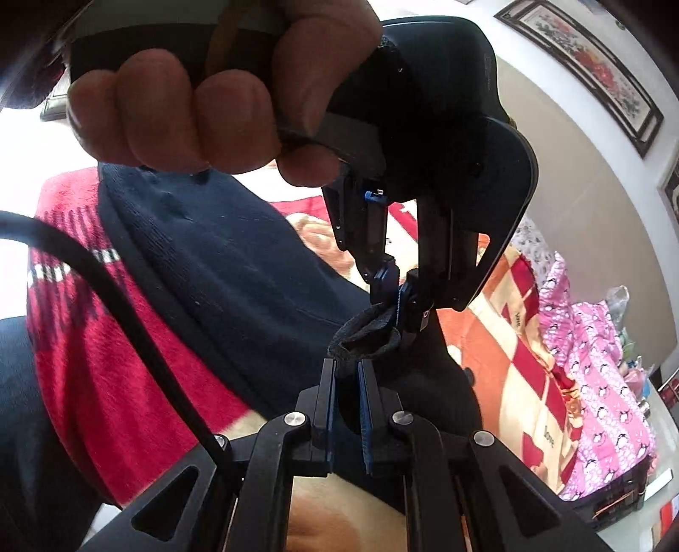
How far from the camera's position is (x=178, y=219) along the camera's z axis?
0.164m

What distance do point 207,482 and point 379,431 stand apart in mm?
51

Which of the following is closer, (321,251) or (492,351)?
(321,251)

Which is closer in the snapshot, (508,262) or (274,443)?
(274,443)

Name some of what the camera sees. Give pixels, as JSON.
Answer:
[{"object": "pink penguin-print cover", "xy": [594, 382]}]

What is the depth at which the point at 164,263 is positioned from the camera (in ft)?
0.454

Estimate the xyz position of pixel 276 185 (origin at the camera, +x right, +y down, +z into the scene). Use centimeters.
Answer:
(-8.6, -15.3, 32.4)

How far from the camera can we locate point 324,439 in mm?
69

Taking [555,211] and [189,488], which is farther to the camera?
[555,211]

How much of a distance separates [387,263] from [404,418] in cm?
11.3

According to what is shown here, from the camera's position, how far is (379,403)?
85mm

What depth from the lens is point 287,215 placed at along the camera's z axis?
28.5 cm

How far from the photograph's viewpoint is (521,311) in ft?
2.815

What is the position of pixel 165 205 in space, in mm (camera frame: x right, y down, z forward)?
(-139, -74, 164)

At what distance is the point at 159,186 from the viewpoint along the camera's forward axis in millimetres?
170

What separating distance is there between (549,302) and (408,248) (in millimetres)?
983

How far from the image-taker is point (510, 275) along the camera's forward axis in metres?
0.855
